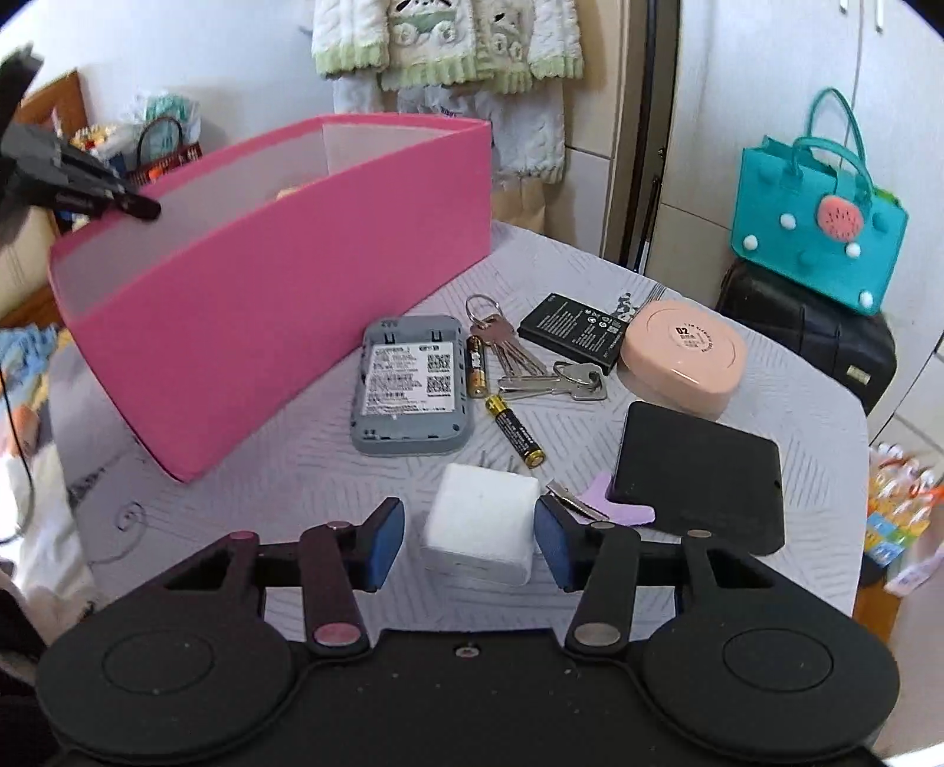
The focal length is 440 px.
To bring the grey router shell toward the purple hair clip, should the gripper drag it leftward in the image?
no
Suppose the right side of the image were blacked out. Would the purple hair clip be hidden?
yes
